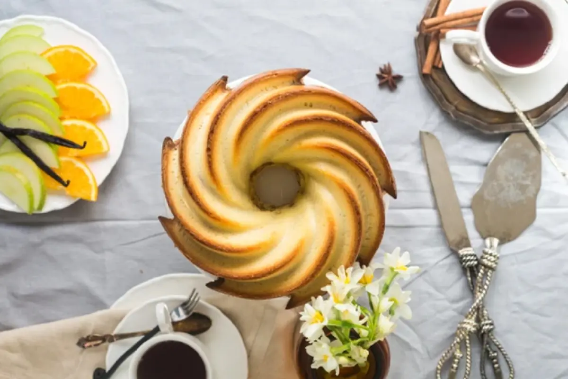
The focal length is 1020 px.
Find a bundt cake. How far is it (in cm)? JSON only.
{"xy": [281, 230], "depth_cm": 102.3}
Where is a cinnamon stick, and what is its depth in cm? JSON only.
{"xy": [451, 17], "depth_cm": 114.7}
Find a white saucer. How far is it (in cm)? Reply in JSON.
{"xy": [165, 290], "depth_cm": 113.2}
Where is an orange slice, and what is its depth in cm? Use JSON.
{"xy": [69, 63], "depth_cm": 115.8}
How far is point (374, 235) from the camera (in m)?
1.044
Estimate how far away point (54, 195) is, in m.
1.161
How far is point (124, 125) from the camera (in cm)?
116.5
